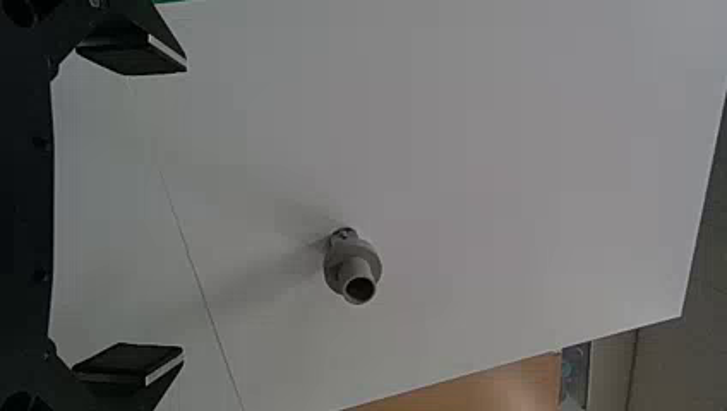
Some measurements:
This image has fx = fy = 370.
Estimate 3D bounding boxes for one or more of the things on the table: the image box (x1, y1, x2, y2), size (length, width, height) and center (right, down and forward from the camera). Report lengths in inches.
gray plastic pipe fitting: [324, 228, 382, 305]; [2.6, 2.3, 4.6]; [-0.7, 2.3, 17.6] in

